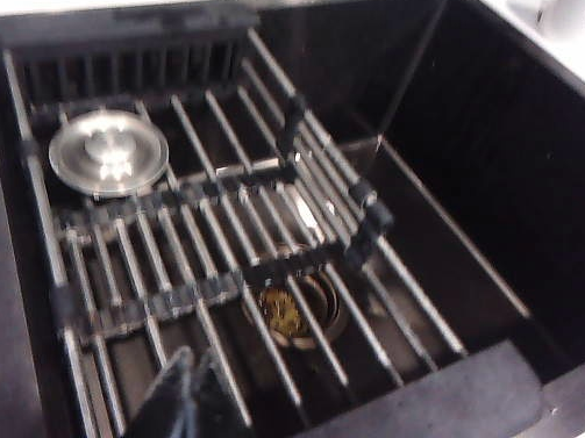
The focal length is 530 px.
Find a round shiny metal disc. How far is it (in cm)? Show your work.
Location: (109, 153)
Opposite edges: (49, 153), (168, 153)
Size in pixels = 168 - 49 = 119 px
Physical size ≈ 8.5 cm
Distance = focal length · physical size / size in pixels = 530 · 8.5 / 119 = 37.9 cm
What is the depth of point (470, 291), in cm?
53.5
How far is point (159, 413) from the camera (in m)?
0.079
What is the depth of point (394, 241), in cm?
56.7
